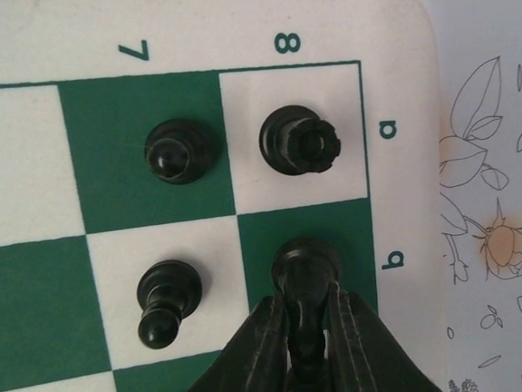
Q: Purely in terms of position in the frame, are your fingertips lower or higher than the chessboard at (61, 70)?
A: lower
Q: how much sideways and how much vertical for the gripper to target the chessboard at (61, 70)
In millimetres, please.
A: left: 60; up: 56
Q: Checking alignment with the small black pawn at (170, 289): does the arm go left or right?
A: left
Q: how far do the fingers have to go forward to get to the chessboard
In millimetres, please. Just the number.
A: 19
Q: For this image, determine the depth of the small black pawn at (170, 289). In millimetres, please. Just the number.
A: 94
